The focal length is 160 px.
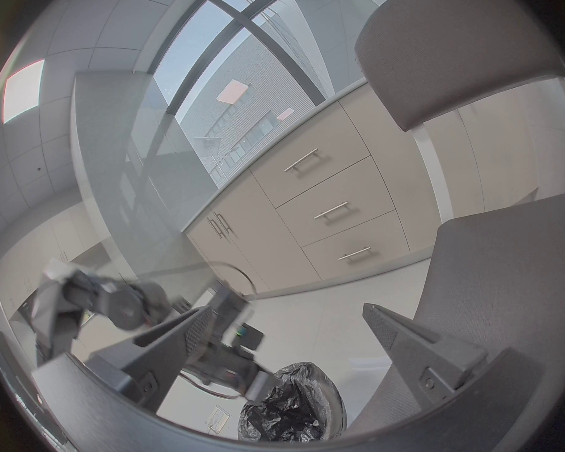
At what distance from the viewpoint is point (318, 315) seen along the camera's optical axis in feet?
2.43

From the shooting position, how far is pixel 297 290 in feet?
3.27

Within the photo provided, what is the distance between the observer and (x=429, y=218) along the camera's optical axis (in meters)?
0.47

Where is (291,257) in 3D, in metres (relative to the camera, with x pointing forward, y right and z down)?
(0.814, 0.048, 0.163)

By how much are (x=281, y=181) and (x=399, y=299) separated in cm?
70.6

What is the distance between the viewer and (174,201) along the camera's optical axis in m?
1.12

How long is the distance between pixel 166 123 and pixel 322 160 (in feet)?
5.51

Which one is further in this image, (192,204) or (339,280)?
(192,204)

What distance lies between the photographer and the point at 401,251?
57.6 centimetres

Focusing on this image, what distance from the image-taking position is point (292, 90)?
2.727 ft

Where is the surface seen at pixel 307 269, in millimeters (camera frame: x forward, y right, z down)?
(811, 132, 225)

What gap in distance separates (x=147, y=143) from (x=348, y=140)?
154.6 centimetres

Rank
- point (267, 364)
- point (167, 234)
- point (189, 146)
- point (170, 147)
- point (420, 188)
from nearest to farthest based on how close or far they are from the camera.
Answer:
1. point (420, 188)
2. point (267, 364)
3. point (167, 234)
4. point (170, 147)
5. point (189, 146)

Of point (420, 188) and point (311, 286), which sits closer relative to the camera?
point (420, 188)

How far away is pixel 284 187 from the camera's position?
2.156 ft

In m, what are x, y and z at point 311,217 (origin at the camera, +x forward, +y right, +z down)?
(0.672, 0.125, -0.035)

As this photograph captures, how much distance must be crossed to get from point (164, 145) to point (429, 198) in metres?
1.87

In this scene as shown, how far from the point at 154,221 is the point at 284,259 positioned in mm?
942

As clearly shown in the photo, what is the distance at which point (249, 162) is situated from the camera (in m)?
0.67

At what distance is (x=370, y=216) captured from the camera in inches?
22.51

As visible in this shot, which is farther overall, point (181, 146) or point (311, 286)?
point (181, 146)

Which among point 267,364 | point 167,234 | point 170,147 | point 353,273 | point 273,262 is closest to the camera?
point 267,364

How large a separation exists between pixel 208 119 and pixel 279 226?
1205 millimetres
